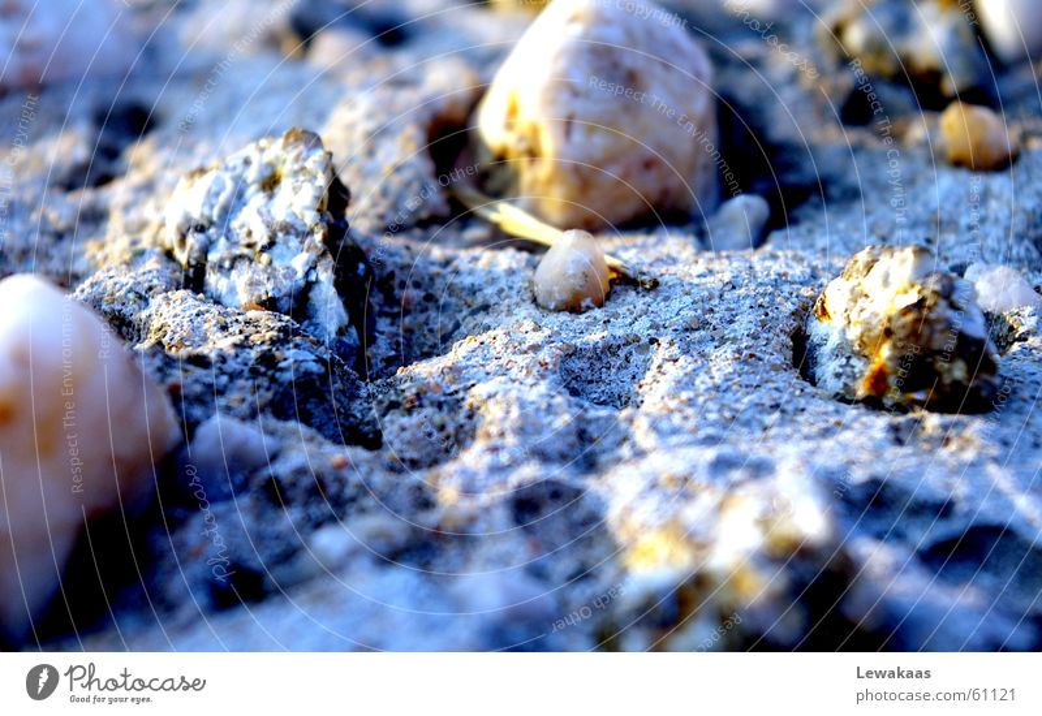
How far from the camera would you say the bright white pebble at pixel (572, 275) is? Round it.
Roughly 16 cm.

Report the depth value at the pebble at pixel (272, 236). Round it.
Roughly 16 cm.

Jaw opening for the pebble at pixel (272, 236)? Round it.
Roughly 2 cm.

